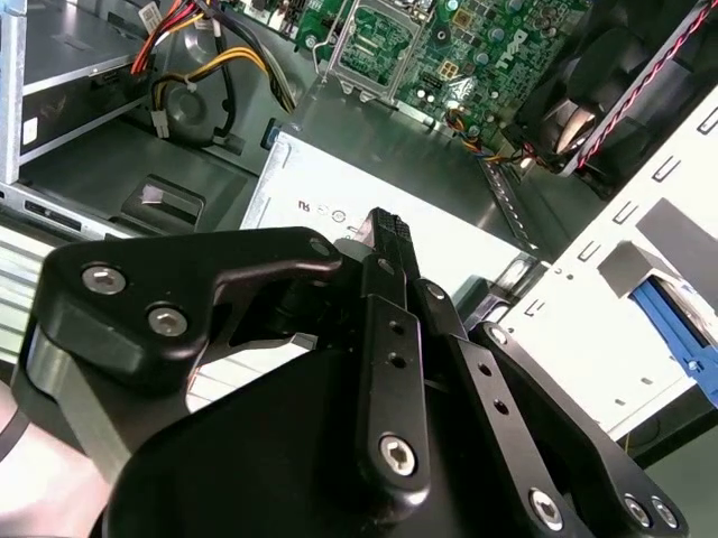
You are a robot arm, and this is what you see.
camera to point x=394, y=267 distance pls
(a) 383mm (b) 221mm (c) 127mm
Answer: c
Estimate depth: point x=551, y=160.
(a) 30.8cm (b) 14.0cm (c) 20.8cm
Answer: c
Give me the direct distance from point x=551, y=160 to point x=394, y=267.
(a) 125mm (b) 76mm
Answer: a
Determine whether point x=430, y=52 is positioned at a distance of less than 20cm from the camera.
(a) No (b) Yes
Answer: a
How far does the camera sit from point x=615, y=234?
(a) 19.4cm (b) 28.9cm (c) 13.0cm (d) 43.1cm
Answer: a
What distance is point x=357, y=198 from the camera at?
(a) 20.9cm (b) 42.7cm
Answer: a
